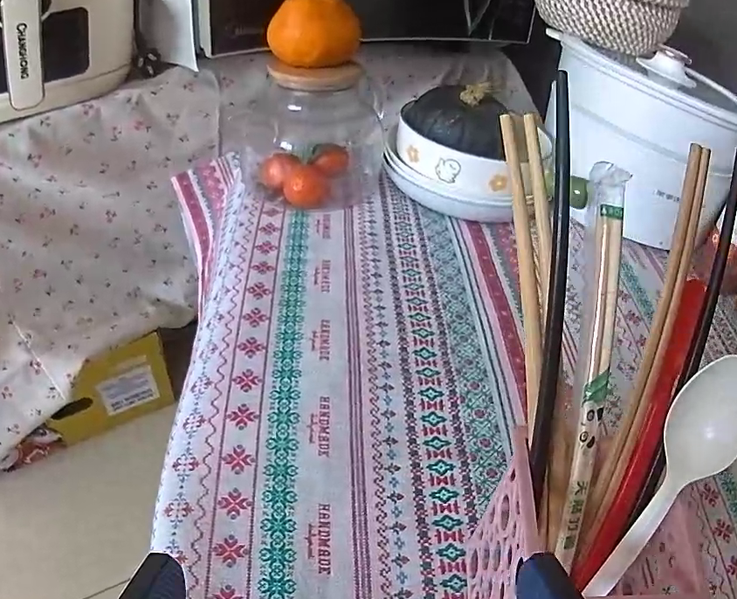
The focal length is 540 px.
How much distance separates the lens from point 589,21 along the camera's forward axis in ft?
1.54

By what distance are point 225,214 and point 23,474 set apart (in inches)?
17.69

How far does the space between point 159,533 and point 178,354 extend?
1.521 feet

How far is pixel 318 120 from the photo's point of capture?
1.535ft

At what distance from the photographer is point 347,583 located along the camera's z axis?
0.24 meters

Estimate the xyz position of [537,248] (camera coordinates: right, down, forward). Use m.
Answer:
(0.061, -0.020, 0.190)

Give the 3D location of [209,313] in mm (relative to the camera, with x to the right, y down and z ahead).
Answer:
(-119, 8, 393)

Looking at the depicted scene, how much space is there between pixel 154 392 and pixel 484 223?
46.1 cm

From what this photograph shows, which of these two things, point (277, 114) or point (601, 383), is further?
point (277, 114)

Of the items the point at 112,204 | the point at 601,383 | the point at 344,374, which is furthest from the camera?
the point at 112,204

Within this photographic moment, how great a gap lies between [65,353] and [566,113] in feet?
1.82

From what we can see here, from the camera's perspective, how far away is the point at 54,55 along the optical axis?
1.436 ft

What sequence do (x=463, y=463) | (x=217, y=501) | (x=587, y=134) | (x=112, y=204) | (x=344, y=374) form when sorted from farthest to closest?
1. (x=112, y=204)
2. (x=587, y=134)
3. (x=344, y=374)
4. (x=463, y=463)
5. (x=217, y=501)

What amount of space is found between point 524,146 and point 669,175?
36.4 centimetres

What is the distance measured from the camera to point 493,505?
0.744ft

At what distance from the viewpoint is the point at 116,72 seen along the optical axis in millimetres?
512

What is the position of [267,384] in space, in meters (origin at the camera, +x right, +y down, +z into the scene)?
(-0.064, 0.053, 0.331)

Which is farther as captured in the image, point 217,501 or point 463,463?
point 463,463

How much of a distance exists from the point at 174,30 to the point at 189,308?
14.00 inches

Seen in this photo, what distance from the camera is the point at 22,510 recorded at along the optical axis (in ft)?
1.79

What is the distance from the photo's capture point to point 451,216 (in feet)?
1.69

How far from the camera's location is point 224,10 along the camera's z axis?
1.537 ft
